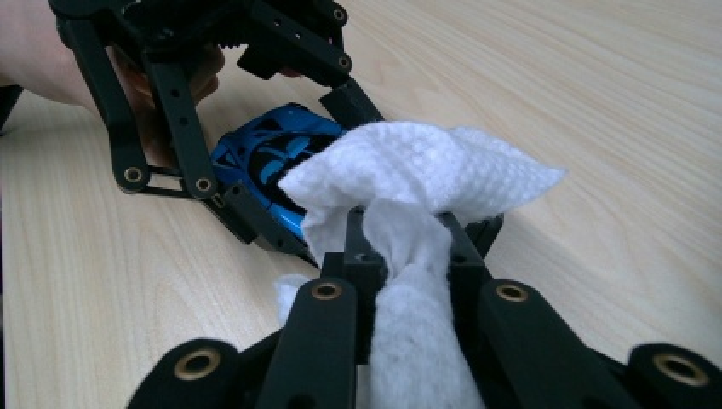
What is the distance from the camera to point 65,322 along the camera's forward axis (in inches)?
6.53

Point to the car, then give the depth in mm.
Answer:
(273, 161), 172 mm

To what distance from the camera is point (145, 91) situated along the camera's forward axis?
14.4 centimetres

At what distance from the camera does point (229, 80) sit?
0.879ft

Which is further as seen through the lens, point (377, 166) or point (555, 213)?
point (555, 213)

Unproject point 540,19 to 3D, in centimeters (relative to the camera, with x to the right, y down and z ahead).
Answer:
(13.2, -13.5, 26.9)

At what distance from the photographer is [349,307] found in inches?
2.55

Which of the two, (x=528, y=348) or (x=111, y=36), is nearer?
(x=528, y=348)

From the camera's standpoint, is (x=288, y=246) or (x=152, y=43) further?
(x=288, y=246)

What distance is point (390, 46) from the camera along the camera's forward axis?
27.0cm

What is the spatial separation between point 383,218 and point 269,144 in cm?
10.6

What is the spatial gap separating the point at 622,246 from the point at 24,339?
264 millimetres

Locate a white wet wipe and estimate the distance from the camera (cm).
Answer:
(418, 179), 9.5 cm

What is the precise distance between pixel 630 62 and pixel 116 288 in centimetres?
31.6

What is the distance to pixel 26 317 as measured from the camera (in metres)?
0.170

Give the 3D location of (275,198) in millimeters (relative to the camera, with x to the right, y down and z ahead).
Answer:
(-37, -2, 162)

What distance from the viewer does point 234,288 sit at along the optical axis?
0.167m

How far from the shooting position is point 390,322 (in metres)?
0.066

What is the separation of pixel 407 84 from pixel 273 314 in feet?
0.543
